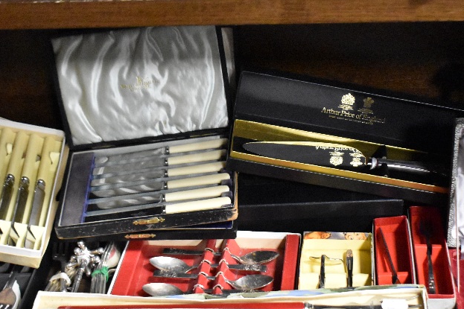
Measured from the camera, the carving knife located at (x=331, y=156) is 150.0 centimeters away.
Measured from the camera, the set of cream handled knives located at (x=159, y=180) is 152.5 centimeters away.
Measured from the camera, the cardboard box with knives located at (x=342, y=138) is 153.2 centimeters away.
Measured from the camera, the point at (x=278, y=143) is 151.1 centimeters away.
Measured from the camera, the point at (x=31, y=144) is 159.5 centimeters away.
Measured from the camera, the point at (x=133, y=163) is 156.9 centimeters away.
